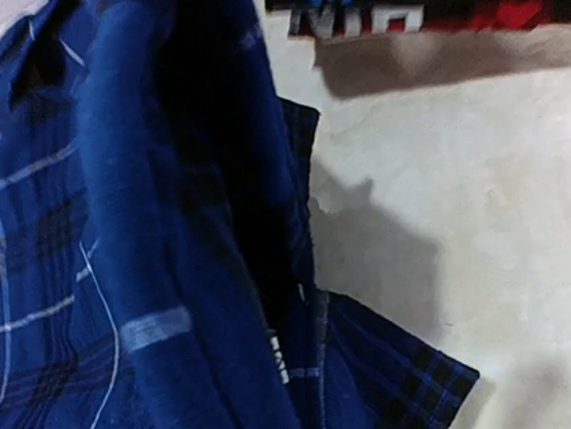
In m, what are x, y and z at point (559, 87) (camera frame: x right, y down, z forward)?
(0.157, -0.077, 0.228)

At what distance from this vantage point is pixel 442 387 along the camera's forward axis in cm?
19.7

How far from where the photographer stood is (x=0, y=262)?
0.288m

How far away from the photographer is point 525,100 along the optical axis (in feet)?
0.760

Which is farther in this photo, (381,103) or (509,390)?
(381,103)

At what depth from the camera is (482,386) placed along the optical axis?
19.6cm

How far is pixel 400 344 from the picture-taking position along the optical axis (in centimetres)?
20.6

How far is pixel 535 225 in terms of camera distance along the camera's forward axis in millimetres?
211

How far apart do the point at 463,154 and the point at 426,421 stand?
0.456 feet

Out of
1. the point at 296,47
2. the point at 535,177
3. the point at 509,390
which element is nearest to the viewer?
the point at 509,390

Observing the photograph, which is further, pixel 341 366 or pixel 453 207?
pixel 453 207

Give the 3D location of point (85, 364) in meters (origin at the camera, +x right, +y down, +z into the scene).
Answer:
(-0.115, 0.083, 0.236)

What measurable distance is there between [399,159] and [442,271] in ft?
0.213

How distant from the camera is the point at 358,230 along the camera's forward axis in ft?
0.781

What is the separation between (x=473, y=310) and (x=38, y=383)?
0.252 metres

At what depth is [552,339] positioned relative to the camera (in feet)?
0.629

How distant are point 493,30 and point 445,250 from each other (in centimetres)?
13.2

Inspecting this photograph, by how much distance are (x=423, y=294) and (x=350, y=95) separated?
123 mm

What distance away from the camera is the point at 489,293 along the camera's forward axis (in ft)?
0.683

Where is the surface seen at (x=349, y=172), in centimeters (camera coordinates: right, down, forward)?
(3.5, -2.3, 24.9)

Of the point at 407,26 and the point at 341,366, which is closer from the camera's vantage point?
the point at 341,366

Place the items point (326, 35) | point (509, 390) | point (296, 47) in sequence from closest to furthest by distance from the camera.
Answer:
point (509, 390)
point (326, 35)
point (296, 47)

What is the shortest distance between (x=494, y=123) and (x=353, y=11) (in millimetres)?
98
